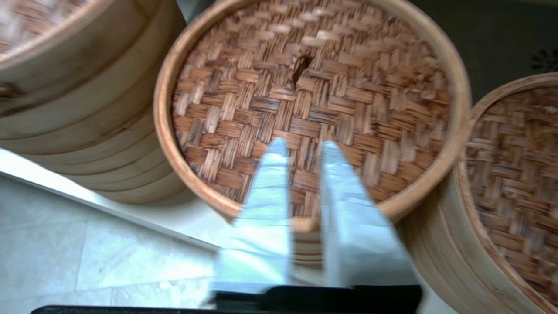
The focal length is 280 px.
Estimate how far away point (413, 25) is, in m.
0.26
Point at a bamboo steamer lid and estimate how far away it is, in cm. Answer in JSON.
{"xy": [308, 72], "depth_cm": 24.8}
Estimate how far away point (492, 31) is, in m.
0.53
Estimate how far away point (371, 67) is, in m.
0.25
